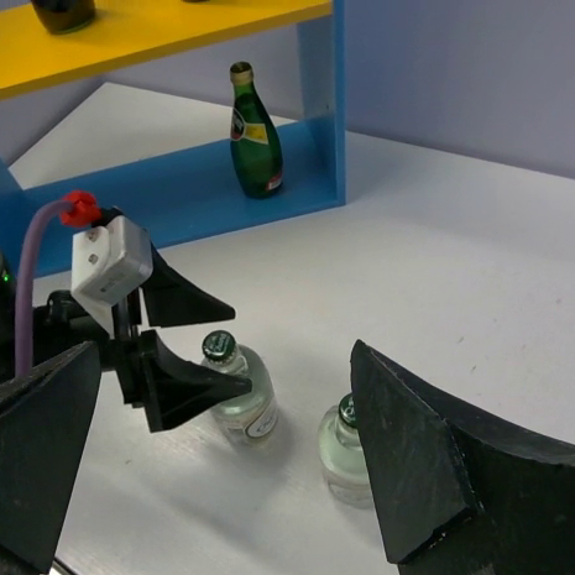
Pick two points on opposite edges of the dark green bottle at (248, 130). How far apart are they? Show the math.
True span ≈ 5.6 cm
Edges: (231, 134), (274, 125)
Span in pixels = √((274 - 231)² + (134 - 125)²) = 44 px
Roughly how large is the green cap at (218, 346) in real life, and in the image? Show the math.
True span ≈ 2.7 cm
Edges: (202, 346), (235, 346)
Span in pixels = 235 - 202 = 33 px
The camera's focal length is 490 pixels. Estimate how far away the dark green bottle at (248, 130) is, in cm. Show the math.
Depth = focal length · true span / span in pixels = 490 · 5.6 / 44 = 62.4 cm
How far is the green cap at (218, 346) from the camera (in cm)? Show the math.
Depth = focal length · true span / span in pixels = 490 · 2.7 / 33 = 40.1 cm
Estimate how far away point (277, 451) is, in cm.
49.9
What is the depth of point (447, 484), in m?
0.077
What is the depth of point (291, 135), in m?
0.781
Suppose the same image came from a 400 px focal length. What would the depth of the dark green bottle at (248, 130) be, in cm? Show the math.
Depth = focal length · true span / span in pixels = 400 · 5.6 / 44 = 50.9 cm
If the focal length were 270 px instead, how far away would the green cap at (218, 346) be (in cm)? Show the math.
Depth = focal length · true span / span in pixels = 270 · 2.7 / 33 = 22.1 cm
